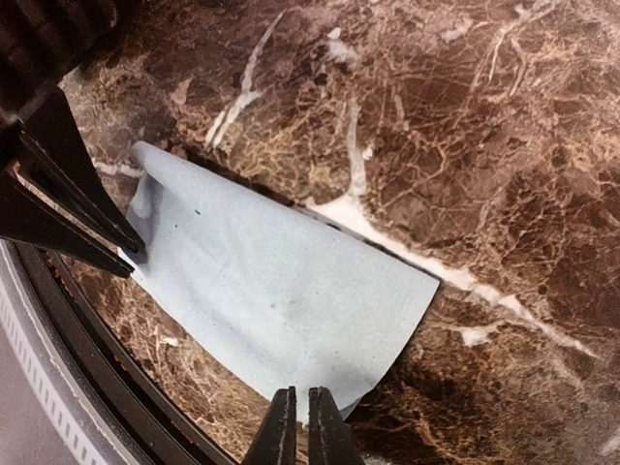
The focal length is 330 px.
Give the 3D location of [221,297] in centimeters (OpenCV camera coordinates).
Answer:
(-3.1, 2.5, 12.5)

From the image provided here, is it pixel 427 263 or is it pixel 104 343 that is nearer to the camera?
pixel 427 263

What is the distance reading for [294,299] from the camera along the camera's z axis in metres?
0.111

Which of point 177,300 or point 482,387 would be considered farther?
point 177,300

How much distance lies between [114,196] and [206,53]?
8.8cm

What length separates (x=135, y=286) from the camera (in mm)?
146

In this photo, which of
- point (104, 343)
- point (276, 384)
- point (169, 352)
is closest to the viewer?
point (276, 384)

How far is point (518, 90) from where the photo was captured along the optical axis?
0.091 metres

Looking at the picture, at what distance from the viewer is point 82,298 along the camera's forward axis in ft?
0.538

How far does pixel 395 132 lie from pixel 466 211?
0.036 meters

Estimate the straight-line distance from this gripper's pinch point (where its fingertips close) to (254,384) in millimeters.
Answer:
31

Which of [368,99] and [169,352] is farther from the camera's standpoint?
[169,352]

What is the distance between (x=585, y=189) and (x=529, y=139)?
0.026 metres

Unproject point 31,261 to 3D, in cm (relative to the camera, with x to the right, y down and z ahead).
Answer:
(-20.7, 2.1, 19.7)

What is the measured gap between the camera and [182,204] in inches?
5.16

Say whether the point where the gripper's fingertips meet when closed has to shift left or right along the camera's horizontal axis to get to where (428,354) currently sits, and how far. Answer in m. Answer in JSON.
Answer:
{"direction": "right", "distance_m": 0.041}

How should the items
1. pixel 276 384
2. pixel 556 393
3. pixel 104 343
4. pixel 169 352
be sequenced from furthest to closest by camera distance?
pixel 104 343, pixel 169 352, pixel 276 384, pixel 556 393

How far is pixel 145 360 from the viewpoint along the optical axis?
0.141 metres

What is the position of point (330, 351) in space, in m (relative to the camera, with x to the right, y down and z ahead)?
(0.010, 0.040, 0.107)

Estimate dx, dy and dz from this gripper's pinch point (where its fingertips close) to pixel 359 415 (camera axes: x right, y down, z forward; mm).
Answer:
(20, 11, 9)

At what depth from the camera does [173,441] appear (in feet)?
0.432

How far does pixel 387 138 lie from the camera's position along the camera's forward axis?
108 millimetres

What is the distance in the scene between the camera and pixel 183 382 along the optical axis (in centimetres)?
13.1

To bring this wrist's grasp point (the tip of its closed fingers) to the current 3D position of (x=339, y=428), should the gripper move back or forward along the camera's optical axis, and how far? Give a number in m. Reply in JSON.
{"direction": "back", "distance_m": 0.025}

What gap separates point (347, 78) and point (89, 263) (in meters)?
0.121

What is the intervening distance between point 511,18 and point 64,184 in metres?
0.177

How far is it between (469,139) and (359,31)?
2.42 inches
